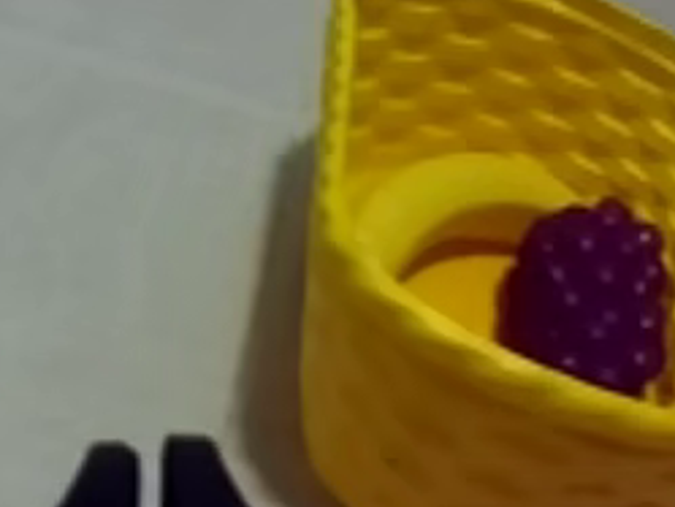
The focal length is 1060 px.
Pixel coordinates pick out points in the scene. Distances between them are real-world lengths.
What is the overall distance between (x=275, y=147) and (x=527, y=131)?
11.0 centimetres

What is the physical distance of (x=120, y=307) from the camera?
36.9 cm

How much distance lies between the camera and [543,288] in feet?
1.274

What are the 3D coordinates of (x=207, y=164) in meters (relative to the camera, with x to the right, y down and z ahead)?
(-0.054, -0.037, 0.438)

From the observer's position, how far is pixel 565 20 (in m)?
0.422

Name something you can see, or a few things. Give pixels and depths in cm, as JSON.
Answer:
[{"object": "yellow basket", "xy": [475, 454], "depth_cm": 27.4}]

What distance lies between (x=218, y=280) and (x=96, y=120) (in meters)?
0.099

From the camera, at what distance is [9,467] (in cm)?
31.0

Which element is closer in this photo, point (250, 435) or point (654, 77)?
point (250, 435)

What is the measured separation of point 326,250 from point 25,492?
0.123m

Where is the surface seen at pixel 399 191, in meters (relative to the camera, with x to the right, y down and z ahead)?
(0.024, -0.024, 0.412)

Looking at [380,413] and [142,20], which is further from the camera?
[142,20]

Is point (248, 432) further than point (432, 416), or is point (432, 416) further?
point (248, 432)

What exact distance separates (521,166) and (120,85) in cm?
17.9

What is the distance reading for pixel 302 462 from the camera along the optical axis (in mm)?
345

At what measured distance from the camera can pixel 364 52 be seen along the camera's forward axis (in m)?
0.403

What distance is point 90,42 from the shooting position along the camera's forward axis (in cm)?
47.6

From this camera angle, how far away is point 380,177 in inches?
16.83
